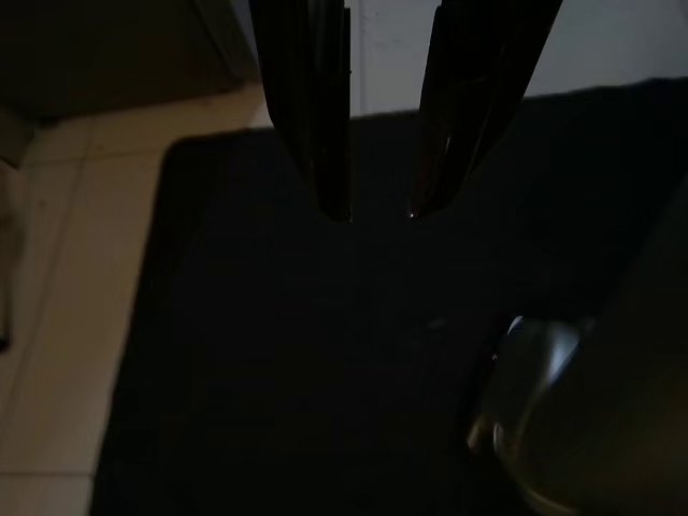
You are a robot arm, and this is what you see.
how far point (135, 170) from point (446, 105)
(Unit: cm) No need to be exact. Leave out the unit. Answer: 92
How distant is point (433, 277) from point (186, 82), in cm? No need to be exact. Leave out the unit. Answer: 64
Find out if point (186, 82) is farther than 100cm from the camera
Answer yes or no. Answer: no
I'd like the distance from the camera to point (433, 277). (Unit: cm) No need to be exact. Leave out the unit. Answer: 63
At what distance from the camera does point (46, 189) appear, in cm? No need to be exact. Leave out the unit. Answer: 89
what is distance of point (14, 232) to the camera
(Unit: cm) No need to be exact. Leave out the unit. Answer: 87
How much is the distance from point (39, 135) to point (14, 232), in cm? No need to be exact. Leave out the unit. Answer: 25
